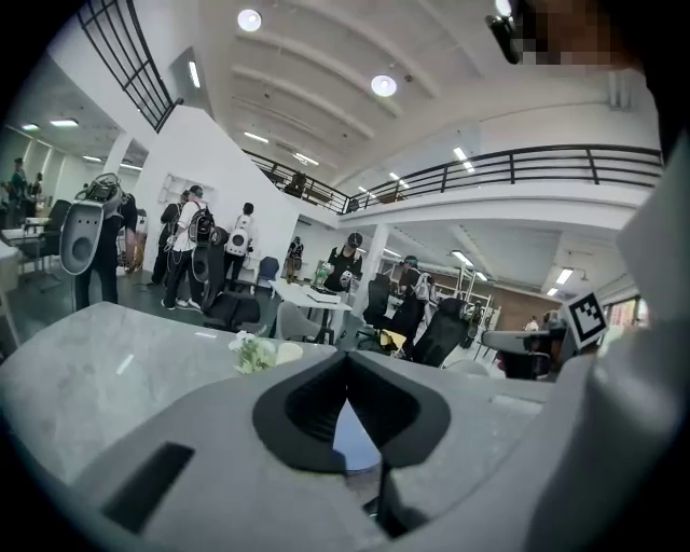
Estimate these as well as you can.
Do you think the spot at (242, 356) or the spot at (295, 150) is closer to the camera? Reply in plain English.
The spot at (242, 356), I think.

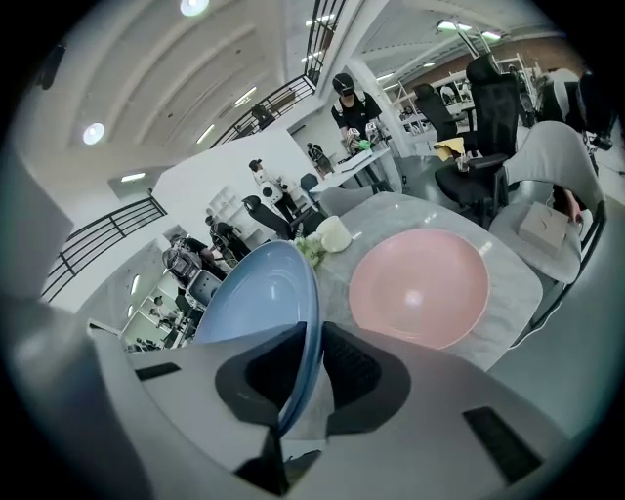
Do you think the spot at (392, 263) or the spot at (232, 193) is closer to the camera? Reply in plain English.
The spot at (392, 263), I think.

